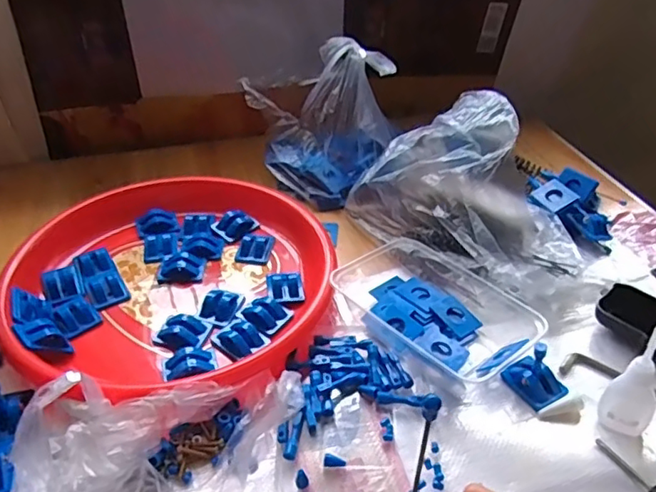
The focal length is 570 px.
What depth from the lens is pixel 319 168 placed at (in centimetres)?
67.3

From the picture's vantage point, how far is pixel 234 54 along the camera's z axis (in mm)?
785

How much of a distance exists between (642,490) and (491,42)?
24.69 inches

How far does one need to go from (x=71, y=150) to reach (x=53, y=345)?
0.396 meters

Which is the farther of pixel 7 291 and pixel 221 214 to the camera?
pixel 221 214

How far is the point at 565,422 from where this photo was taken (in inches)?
17.82

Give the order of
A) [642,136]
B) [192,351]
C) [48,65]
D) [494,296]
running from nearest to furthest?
[192,351] → [494,296] → [48,65] → [642,136]

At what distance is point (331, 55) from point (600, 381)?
0.427 metres

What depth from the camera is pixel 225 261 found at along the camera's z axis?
1.938 ft

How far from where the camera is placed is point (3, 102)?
0.706m

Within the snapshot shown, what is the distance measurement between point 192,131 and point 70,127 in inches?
6.29

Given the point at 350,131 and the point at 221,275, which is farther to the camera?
the point at 350,131

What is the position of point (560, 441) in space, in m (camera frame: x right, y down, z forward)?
(0.175, 0.148, 0.433)

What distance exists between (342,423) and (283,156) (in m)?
0.362

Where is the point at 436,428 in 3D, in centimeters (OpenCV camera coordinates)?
(8.3, 13.9, 43.8)

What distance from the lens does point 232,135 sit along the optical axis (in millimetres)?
827

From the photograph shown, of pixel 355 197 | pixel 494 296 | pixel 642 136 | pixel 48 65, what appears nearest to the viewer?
pixel 494 296

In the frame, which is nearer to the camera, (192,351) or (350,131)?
(192,351)

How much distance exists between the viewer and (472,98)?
1.981 ft

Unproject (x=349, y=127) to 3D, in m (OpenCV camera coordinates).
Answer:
(0.025, -0.135, 0.657)

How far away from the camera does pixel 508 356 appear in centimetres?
47.1

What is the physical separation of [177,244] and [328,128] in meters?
0.218

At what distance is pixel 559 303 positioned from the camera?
535mm
